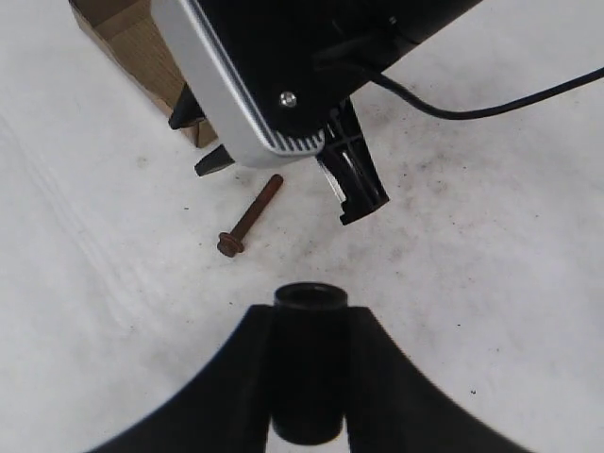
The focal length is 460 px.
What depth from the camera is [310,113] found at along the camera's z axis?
15.8 centimetres

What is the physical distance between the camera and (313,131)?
160mm

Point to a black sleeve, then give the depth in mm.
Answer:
[309, 397], 106 mm

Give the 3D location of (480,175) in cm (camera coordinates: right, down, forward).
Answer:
(14.9, -2.6, 39.2)

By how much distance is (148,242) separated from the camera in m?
0.32

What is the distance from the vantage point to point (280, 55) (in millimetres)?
146

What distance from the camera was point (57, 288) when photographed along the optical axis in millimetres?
303

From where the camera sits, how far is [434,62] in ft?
1.42

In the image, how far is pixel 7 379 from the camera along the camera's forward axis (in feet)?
0.91

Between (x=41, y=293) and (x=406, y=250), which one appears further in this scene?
(x=406, y=250)

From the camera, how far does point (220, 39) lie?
0.13m

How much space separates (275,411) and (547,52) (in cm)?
47.2

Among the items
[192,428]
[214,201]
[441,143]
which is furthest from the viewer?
[441,143]

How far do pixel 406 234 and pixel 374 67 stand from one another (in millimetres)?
188

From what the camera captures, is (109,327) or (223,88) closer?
(223,88)

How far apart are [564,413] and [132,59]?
16.33 inches

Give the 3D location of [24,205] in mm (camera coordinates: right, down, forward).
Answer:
(-190, -1, 321)

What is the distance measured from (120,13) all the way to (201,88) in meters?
0.30
